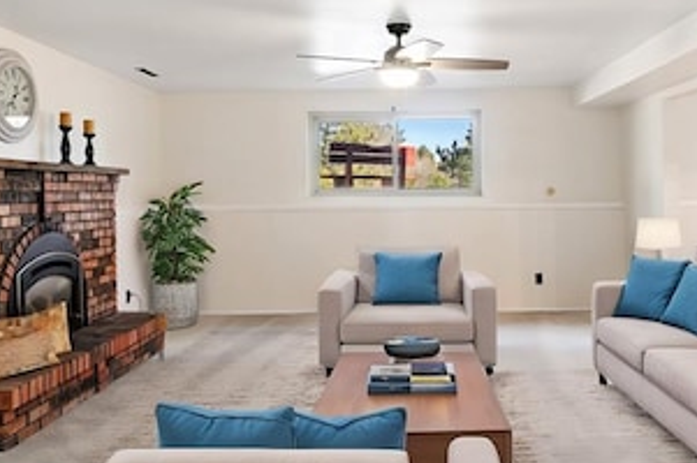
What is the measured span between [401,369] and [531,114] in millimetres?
4461

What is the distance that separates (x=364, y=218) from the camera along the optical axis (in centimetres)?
764

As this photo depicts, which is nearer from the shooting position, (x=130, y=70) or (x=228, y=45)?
(x=228, y=45)

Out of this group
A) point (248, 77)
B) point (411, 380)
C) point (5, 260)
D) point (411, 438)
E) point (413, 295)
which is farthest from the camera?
point (248, 77)

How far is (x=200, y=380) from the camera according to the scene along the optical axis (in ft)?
16.7

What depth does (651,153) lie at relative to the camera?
6.63 metres

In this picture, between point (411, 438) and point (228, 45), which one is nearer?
point (411, 438)

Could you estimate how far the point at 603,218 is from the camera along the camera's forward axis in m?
7.55

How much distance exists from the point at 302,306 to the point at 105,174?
264cm

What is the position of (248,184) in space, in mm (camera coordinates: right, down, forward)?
(-1010, -500, 7736)

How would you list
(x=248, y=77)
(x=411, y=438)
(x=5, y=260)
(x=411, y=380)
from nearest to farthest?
(x=411, y=438) → (x=411, y=380) → (x=5, y=260) → (x=248, y=77)

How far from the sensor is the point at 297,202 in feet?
25.3

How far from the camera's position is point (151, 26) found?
4.67 metres

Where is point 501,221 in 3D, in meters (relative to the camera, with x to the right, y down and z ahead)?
(1.58, -0.12, 7.59)

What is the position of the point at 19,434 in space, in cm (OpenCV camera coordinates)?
(-166, 102, 396)

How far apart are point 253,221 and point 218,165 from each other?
68cm

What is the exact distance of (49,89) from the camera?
17.7 feet

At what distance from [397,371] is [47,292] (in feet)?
8.32

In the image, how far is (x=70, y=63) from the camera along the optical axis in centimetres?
568

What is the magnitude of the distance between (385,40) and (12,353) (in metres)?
2.94

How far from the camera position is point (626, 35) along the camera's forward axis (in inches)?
194

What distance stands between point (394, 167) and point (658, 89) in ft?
9.19
